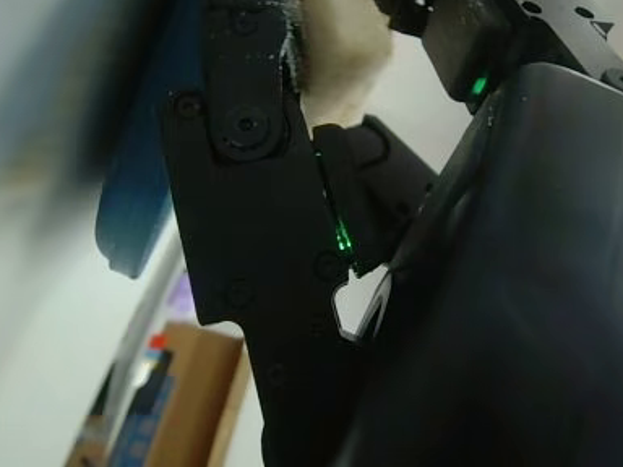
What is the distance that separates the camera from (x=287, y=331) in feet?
0.24

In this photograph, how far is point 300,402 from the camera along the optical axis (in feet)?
0.24

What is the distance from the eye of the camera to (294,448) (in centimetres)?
7.4

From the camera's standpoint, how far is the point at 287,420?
7.4cm

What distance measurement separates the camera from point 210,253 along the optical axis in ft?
0.25

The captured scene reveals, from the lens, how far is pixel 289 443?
74 mm

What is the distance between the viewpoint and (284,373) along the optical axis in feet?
0.24
